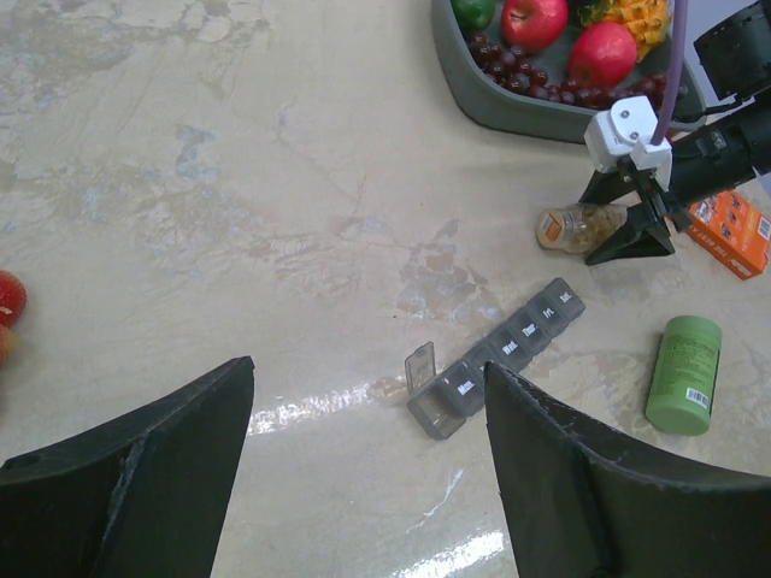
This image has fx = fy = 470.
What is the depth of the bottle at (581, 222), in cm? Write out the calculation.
True span ≈ 4.7 cm
Edge pixels: (581, 205), (581, 253)
Apparent span = 253 - 205 = 48 px
Depth = focal length * true span / apparent span = 470 * 4.7 / 48 = 46.0 cm
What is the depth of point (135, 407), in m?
0.306
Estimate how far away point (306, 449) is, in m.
0.330
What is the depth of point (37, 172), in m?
0.347
